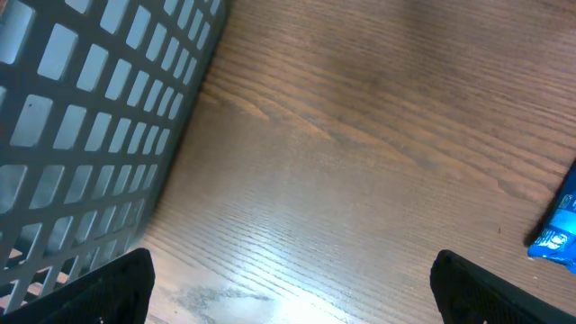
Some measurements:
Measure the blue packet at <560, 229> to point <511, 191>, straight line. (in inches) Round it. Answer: That's roughly 2 inches.
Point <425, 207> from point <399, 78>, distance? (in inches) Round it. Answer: They're about 5 inches apart.
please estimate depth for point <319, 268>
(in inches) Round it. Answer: It's roughly 12 inches from the lens.
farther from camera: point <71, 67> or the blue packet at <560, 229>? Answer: The blue packet at <560, 229> is the farther one.
